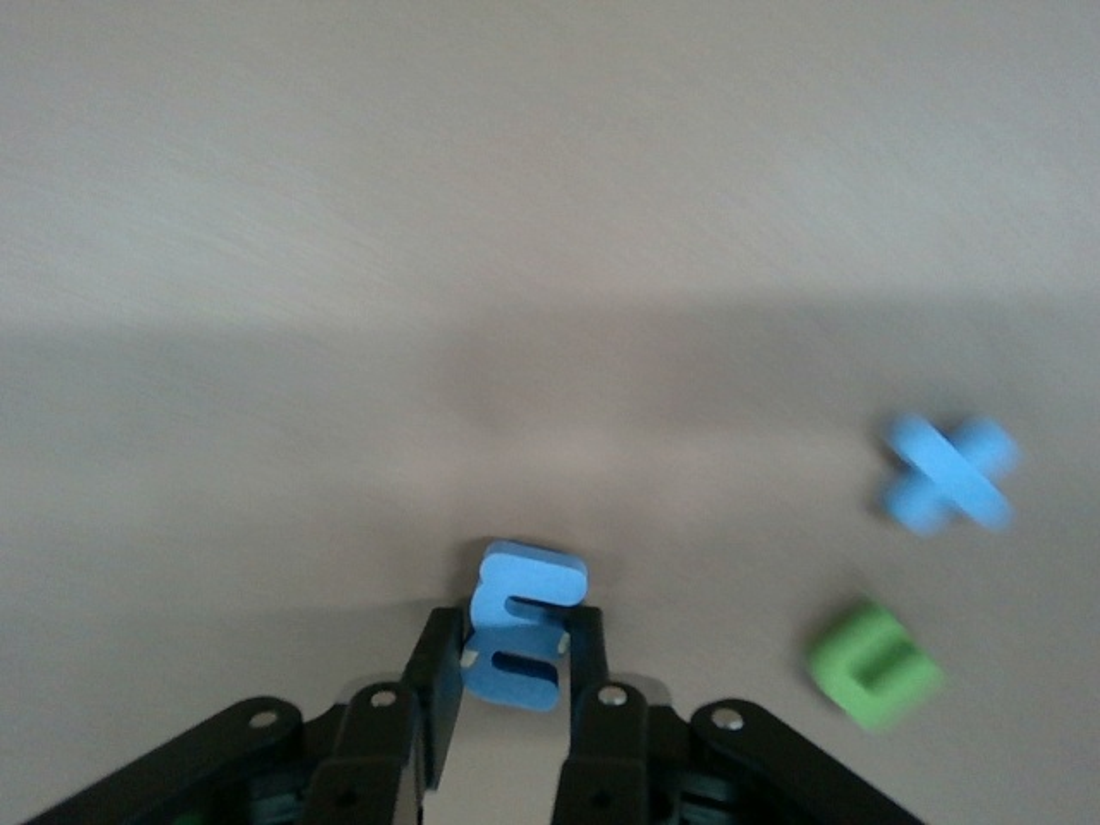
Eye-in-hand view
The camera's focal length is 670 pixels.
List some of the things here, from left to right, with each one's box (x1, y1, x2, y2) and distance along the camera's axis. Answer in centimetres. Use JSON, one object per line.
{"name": "green letter block", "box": [808, 605, 944, 729], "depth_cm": 16.2}
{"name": "blue letter X", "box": [883, 416, 1018, 535], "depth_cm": 15.1}

